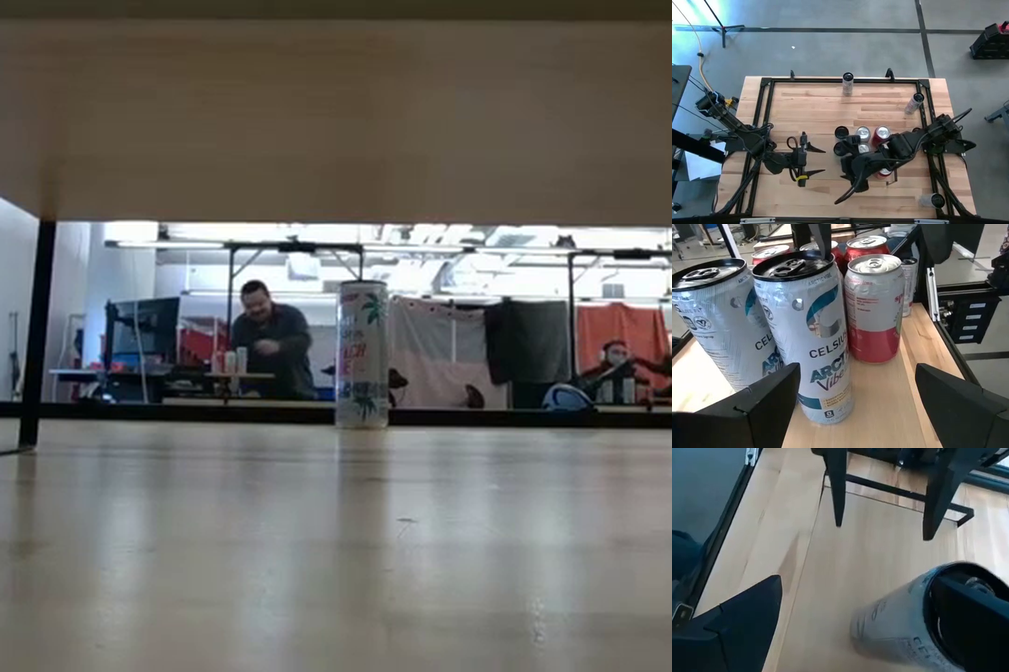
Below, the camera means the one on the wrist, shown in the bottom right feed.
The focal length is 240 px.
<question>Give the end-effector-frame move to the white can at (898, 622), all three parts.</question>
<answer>right 0.023 metres, down 0.036 metres, forward 0.017 metres</answer>
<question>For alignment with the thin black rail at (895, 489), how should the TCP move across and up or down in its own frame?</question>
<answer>right 0.057 metres, up 0.016 metres</answer>
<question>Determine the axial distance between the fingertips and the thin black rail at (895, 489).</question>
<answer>0.207 metres</answer>
